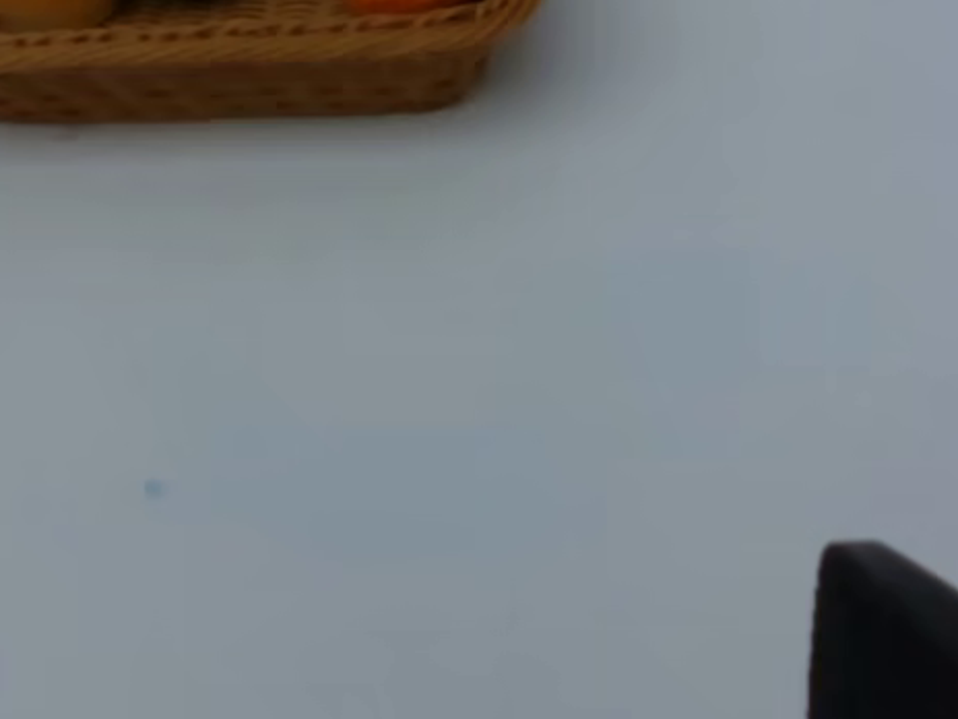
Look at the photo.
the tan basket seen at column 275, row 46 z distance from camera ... 48.1 cm.
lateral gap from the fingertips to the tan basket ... Left by 2.7 cm.
